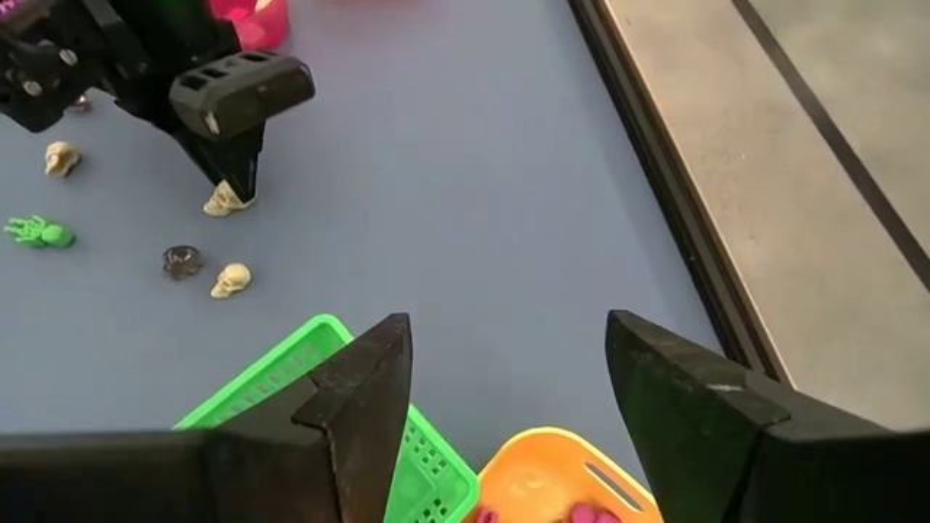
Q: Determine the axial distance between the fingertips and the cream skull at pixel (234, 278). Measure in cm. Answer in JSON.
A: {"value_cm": 16.3}
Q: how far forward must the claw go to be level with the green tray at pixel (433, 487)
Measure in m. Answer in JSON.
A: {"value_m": 0.095}
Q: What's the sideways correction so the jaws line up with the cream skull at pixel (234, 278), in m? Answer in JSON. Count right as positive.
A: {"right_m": -0.146}
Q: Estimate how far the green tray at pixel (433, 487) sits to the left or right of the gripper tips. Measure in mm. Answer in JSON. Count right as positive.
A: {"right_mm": -26}
